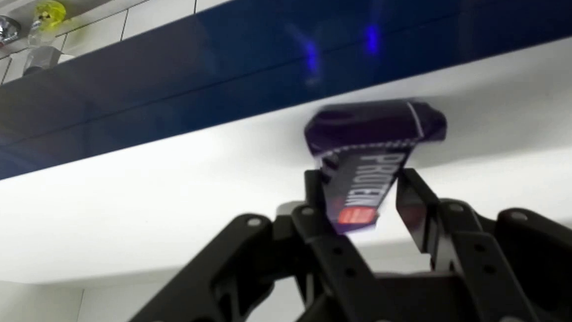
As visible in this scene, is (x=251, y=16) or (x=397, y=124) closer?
(x=397, y=124)

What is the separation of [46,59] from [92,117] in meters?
0.66

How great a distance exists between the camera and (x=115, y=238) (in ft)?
0.97

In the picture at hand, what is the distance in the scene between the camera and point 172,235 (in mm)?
296

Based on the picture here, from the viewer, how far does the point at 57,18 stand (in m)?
0.85

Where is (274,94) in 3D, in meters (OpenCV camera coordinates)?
(-0.005, -0.026, 0.143)

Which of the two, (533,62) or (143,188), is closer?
(533,62)

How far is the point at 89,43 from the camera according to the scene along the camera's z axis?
2.886 ft

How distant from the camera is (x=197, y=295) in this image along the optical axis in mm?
87

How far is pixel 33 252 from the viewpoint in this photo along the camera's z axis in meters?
0.33

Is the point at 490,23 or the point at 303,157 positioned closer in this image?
the point at 490,23

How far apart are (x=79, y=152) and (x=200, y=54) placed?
7.4 centimetres

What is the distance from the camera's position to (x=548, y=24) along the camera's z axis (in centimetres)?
11.2

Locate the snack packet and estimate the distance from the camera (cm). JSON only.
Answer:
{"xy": [372, 128], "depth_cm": 13.4}

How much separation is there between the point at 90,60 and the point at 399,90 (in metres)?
0.17

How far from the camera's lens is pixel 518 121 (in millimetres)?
150

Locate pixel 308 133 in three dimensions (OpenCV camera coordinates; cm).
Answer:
(0.9, -1.1, 14.1)

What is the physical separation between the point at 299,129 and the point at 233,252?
0.07 meters
